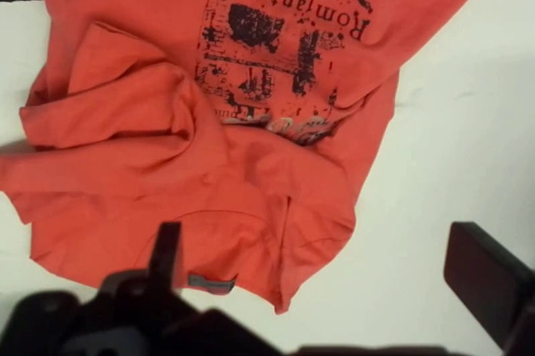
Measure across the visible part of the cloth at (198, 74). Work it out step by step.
True size ~ 31.4 cm
Edges: (52, 21), (380, 142)
Apparent size = sqrt((380 - 52)**2 + (142 - 21)**2) = 350 px
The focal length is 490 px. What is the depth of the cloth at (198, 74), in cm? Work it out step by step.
Depth = focal length * true size / apparent size = 490 * 31.4 / 350 = 44.0 cm
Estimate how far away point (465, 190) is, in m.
0.529
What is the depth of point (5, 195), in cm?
48.4
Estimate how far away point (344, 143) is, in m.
0.457
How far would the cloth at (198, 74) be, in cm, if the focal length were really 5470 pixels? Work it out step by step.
Depth = focal length * true size / apparent size = 5470 * 31.4 / 350 = 490.7 cm
